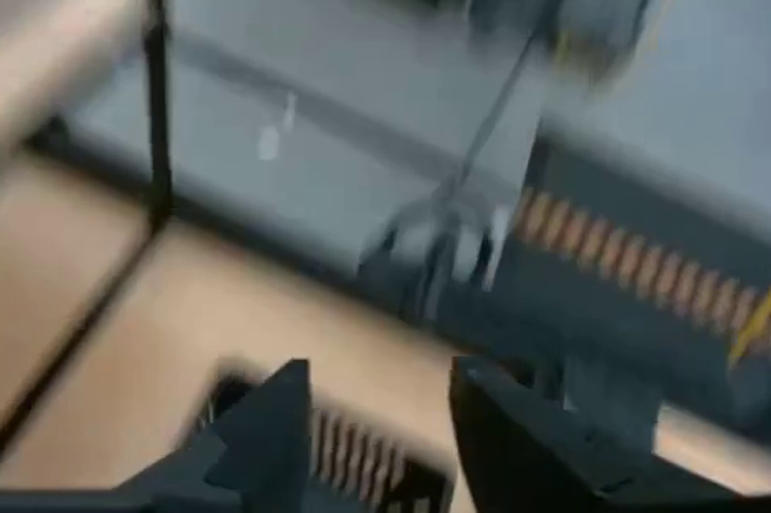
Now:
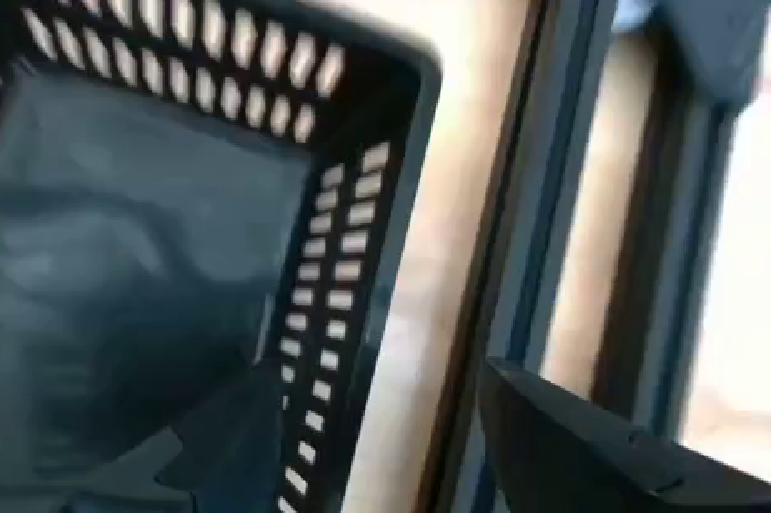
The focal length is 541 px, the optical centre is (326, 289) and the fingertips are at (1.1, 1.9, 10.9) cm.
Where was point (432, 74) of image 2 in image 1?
[452, 477]
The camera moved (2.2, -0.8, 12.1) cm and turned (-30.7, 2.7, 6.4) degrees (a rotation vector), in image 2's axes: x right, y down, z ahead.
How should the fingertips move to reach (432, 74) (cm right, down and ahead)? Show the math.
Same point in image 1: (452, 477)
Lens distortion: too large to triangulate
Depth by eye ≈ 11.8 cm
Right of the camera = (x - centre x) × depth / focal length = (432 - 326) × 11.8 / 541 = 2.3 cm
Down from the camera = (y - centre y) × depth / focal length = (74 - 289) × 11.8 / 541 = -4.7 cm
Offset = (right, down, depth) - fingertips = (2.3, -4.7, 11.8) - (1.1, 1.9, 10.9) = (1.2, -6.6, 0.9) cm
Between the fingers? no
